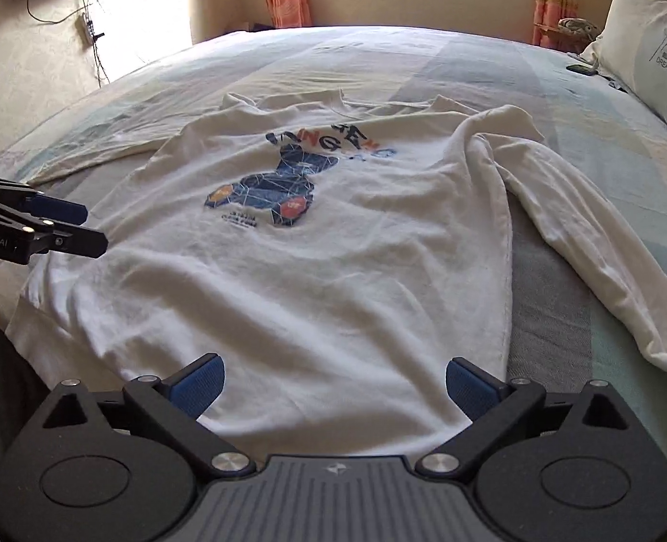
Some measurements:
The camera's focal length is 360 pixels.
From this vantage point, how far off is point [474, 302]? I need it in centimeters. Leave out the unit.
19.2
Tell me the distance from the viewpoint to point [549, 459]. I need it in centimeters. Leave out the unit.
5.0
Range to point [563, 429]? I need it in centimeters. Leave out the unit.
5.9
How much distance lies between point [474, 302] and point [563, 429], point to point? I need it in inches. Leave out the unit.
5.4
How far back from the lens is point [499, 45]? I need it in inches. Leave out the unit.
33.3
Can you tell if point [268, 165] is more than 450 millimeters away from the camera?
No.
